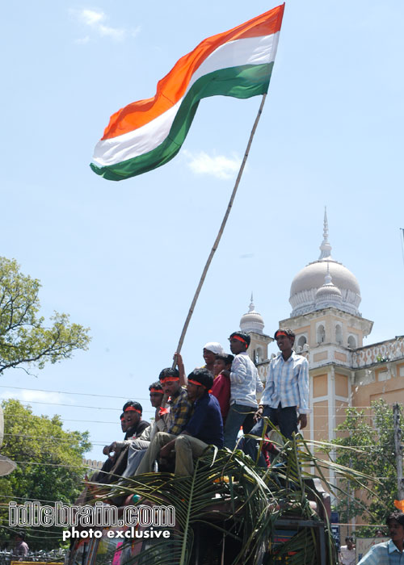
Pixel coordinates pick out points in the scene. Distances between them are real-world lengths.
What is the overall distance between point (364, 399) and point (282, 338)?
2570 cm

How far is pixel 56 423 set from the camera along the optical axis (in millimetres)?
28047

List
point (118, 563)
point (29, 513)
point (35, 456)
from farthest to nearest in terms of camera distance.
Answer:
point (35, 456) → point (29, 513) → point (118, 563)

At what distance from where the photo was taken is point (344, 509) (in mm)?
24875

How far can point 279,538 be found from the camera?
4.34 meters

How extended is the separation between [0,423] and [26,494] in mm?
19998

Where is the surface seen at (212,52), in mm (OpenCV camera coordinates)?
(137, -2892, 8938)

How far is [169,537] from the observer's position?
415 centimetres

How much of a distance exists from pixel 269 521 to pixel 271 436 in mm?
1375

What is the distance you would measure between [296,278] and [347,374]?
25.3 feet

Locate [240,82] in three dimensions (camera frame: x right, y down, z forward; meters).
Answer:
(0.48, -2.49, 8.84)

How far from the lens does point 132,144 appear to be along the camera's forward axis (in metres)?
9.06

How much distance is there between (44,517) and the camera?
5.01 meters

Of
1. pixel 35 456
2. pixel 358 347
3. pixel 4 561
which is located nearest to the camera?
pixel 4 561

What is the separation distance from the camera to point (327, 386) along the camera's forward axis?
31453 millimetres

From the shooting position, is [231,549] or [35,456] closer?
[231,549]

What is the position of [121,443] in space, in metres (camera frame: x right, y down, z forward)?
(-0.69, 1.39, 6.12)

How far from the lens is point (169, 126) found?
8.87 m

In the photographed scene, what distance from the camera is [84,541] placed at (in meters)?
4.89

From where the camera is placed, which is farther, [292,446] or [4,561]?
[4,561]

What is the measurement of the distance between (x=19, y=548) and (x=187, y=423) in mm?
9327

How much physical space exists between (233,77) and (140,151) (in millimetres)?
1470

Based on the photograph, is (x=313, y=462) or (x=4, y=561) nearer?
(x=313, y=462)
